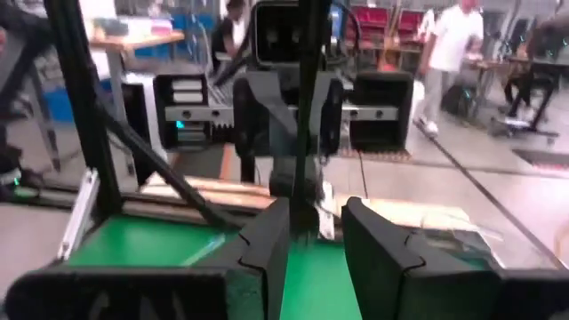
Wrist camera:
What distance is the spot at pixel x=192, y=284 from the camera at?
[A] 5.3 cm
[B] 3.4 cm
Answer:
B
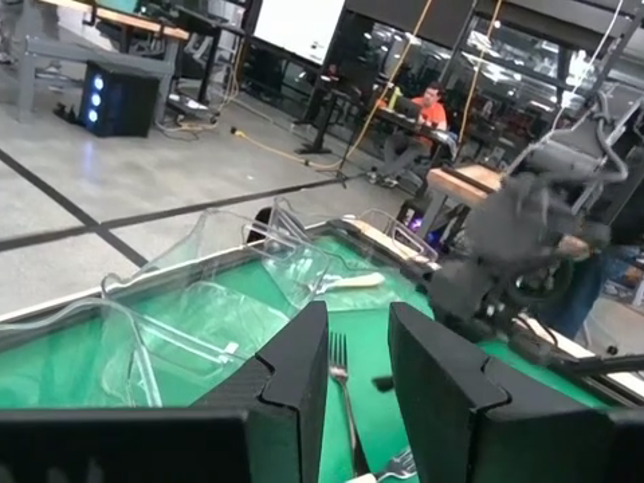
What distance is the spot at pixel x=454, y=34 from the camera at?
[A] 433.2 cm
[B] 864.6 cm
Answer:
A
